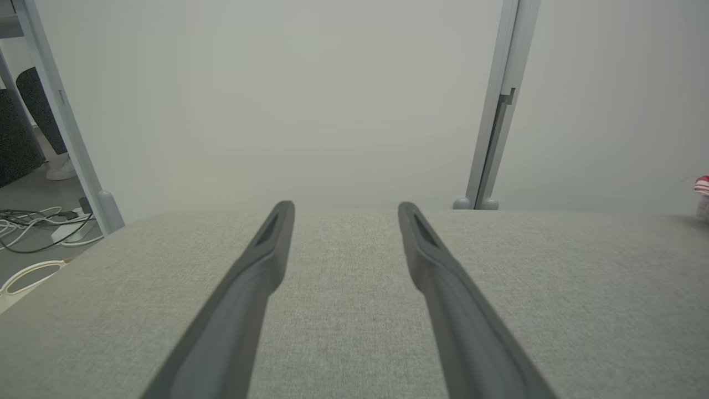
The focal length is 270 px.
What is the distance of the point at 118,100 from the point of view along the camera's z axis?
2.053 feet

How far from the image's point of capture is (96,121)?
65.3cm

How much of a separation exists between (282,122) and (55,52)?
54.8cm

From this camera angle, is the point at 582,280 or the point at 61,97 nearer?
the point at 582,280

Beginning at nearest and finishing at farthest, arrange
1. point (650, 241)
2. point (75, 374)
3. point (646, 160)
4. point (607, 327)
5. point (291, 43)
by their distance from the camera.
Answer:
point (75, 374) → point (607, 327) → point (650, 241) → point (291, 43) → point (646, 160)

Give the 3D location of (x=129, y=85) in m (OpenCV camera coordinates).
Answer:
(-0.515, -0.252, 0.609)

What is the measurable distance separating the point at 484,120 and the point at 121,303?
2.245 feet

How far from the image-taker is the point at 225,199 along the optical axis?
739 mm

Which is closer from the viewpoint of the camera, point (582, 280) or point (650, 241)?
point (582, 280)

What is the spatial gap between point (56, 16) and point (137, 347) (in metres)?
0.780

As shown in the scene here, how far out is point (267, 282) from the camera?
78mm

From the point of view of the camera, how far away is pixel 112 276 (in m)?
0.279

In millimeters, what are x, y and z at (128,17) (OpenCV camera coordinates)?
(-471, -372, 544)

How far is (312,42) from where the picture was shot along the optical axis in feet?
1.815

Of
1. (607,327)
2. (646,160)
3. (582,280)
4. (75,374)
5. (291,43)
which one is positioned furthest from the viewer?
(646,160)

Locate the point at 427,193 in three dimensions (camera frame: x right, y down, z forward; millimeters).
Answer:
(193, -1, 697)

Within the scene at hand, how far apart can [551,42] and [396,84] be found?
319 millimetres

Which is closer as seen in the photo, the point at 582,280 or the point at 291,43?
the point at 582,280

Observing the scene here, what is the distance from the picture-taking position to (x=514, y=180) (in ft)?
2.200

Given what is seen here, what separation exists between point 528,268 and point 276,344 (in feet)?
0.800

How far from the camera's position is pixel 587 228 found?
1.100ft

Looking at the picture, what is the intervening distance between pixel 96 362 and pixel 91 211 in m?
1.240

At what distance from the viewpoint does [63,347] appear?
201 millimetres
